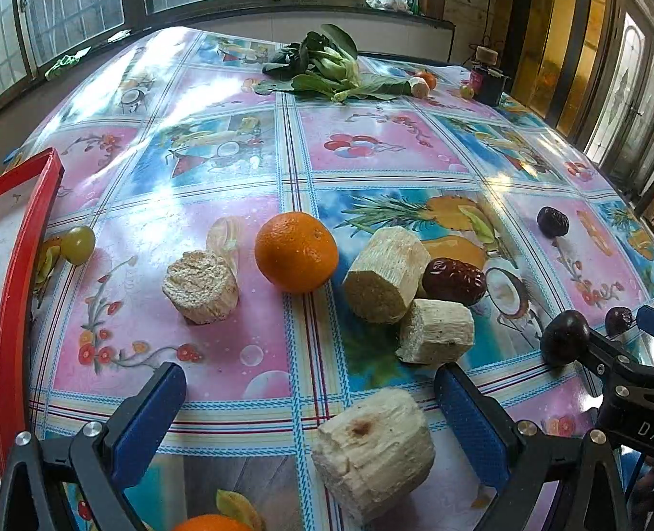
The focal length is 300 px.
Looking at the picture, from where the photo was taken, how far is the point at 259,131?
236mm

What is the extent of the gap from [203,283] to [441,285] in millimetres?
103

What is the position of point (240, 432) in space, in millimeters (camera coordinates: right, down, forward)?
(-32, 63, 95)

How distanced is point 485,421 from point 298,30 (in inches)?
51.54

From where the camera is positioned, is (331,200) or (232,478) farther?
(331,200)

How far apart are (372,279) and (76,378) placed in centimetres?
14.8

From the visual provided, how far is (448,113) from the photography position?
0.305 meters

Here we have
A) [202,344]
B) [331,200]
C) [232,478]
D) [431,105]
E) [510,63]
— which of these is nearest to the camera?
[232,478]

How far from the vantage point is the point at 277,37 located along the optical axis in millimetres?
917

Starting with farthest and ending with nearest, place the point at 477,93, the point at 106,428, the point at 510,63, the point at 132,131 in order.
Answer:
the point at 510,63
the point at 477,93
the point at 132,131
the point at 106,428

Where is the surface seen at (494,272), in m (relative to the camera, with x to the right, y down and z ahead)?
(0.097, 0.003, 0.152)

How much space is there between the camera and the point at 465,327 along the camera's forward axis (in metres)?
0.102

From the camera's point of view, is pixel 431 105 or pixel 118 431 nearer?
pixel 118 431

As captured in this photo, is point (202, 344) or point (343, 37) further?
point (343, 37)

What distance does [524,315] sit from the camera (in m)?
0.134

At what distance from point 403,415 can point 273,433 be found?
52mm

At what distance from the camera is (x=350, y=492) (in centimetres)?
6.0

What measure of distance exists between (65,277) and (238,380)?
0.139 meters

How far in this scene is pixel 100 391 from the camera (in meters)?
0.096

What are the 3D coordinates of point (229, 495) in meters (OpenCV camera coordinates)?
(-0.034, 0.083, 0.079)

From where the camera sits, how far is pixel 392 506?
0.209 feet

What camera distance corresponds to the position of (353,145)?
22.4 centimetres

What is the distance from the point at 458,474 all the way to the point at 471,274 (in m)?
0.088
